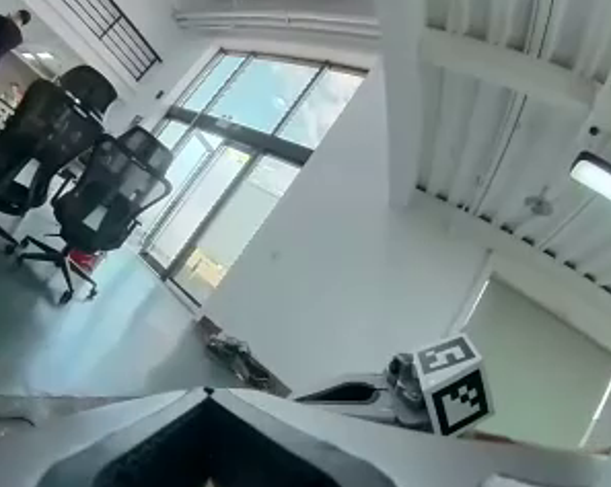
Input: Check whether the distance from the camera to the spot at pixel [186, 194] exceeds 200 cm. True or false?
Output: True.
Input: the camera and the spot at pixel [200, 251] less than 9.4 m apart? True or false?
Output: True.
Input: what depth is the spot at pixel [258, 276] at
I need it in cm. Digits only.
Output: 353
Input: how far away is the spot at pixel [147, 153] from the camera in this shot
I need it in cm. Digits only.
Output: 148
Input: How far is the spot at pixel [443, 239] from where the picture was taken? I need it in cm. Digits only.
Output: 327
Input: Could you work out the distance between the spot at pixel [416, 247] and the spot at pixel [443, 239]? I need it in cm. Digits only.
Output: 29
